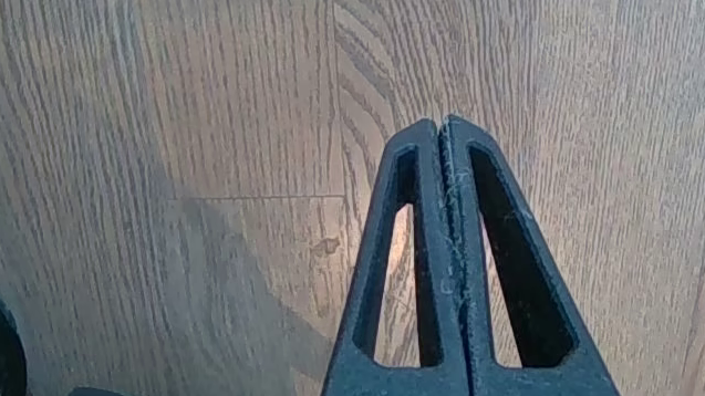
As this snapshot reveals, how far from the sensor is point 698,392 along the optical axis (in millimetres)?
528

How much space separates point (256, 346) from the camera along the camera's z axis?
54.6cm

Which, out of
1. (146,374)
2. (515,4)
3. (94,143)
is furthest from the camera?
(146,374)

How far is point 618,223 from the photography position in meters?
0.476

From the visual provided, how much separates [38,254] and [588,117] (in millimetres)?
397

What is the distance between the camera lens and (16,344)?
53.6 cm

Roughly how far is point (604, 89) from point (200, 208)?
0.280 m

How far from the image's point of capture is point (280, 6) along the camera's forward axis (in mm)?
435

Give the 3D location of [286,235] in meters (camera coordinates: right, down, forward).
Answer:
(-0.046, 0.025, 0.503)

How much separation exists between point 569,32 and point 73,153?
0.335 m

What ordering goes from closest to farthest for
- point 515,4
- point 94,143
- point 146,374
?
point 515,4, point 94,143, point 146,374

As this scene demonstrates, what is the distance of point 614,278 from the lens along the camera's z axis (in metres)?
0.493

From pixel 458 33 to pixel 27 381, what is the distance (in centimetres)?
41.2

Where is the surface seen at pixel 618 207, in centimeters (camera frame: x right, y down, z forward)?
(17.8, 0.6, 47.1)

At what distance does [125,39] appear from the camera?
0.452m

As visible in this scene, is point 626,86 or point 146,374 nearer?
point 626,86

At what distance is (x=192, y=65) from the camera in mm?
457

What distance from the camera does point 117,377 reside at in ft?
1.871

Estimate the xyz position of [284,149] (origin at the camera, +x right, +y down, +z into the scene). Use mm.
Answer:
(-45, -32, 476)

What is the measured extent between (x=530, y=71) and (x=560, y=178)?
0.076 m

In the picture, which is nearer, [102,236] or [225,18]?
[225,18]

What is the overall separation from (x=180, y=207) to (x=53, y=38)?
0.137 metres
